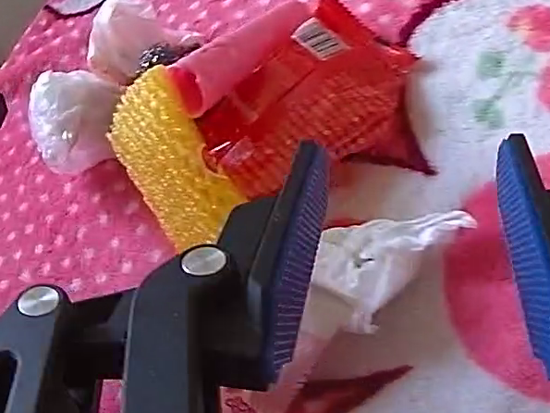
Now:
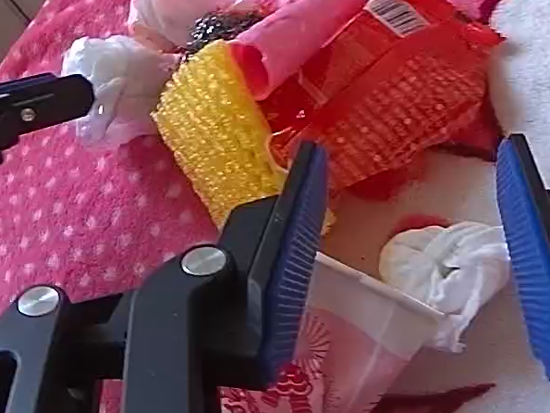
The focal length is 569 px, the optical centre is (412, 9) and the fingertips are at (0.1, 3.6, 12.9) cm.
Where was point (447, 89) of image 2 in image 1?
[364, 104]
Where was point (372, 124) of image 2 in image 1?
[296, 136]
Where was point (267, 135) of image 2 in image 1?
[200, 145]
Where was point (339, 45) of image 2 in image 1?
[269, 70]
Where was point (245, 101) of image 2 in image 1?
[181, 117]
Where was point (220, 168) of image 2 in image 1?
[162, 175]
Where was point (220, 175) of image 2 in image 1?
[162, 182]
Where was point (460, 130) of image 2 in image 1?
[377, 140]
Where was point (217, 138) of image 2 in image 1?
[158, 149]
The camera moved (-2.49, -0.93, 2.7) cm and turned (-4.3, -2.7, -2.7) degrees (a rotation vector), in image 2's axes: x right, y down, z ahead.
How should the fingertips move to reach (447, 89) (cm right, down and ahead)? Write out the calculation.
Match in image 1: (364, 104)
Lens distortion: small
With the camera's turn undone = (364, 104) rotated by (4.3, 2.7, 2.7) degrees = (388, 59)
Parallax in x = 388 − 447 = -59 px
Pixels from centre = 388 − 412 = -24 px
Depth = (focal length × move right − pixels from centre × move ahead) / parallax = (569 × (-2.49) − (-24) × 2.7) / (-59) = (-1416.81 − (-64.8)) / (-59) = -1352.01 / (-59) = 22.9 cm
Right of the camera = (x − centre x) × depth / focal length = (447 − 412) × 22.9 / 569 = 1.4 cm
Down from the camera = (y − centre y) × depth / focal length = (89 − 9) × 22.9 / 569 = 3.2 cm
Offset = (right, down, depth) − fingertips = (1.4, 3.2, 22.9) − (0.1, 3.6, 12.9) = (1.3, -0.4, 10.0) cm
Is that point where the fingertips would close? no
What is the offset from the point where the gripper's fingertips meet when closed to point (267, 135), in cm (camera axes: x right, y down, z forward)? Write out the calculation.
Match in image 1: (200, 145)
Lens distortion: too large to triangulate
Estimated depth ≈ 18.0 cm
Right of the camera ≈ -4.8 cm
Down from the camera ≈ 4.2 cm
Offset = (right, down, depth) − fingertips = (-4.8, 4.2, 18.0) − (0.1, 3.6, 12.9) = (-4.9, 0.6, 5.1) cm
Is that point where the fingertips would close? no
